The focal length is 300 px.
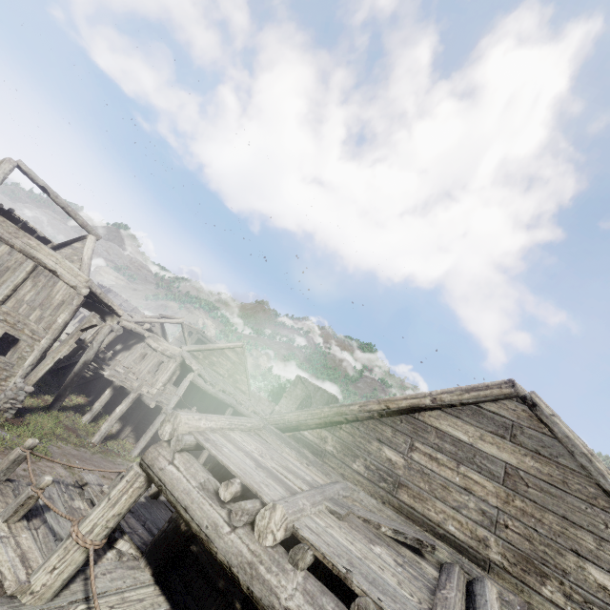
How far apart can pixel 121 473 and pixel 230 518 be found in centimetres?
485

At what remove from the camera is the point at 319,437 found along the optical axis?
6441 millimetres

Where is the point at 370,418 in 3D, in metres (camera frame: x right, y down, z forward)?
(1.33, 2.33, 6.23)

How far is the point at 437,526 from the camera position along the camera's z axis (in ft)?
16.2

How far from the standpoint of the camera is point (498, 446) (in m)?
5.20

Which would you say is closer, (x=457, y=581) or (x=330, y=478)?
(x=457, y=581)

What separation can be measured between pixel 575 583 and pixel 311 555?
12.3 ft

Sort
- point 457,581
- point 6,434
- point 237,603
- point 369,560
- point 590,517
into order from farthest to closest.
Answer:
1. point 6,434
2. point 237,603
3. point 590,517
4. point 457,581
5. point 369,560

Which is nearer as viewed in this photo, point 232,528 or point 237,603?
point 232,528

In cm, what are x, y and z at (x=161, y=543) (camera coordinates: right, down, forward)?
(-261, 435, 555)

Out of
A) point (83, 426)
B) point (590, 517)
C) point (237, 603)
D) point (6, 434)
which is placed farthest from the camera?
point (83, 426)

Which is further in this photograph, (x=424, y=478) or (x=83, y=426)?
(x=83, y=426)

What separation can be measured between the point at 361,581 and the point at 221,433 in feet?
10.2

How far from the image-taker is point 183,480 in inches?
165

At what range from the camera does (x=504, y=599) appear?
401 centimetres

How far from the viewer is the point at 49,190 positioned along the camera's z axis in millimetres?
16547

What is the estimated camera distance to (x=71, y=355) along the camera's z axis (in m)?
21.3

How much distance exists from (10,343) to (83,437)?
5.78 meters

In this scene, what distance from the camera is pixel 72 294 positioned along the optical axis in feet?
47.5

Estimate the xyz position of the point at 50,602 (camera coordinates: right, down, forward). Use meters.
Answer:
(-3.33, 3.89, 3.99)

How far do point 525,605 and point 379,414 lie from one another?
3.09m

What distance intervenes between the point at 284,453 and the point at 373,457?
171 cm

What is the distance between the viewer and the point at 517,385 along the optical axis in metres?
5.53
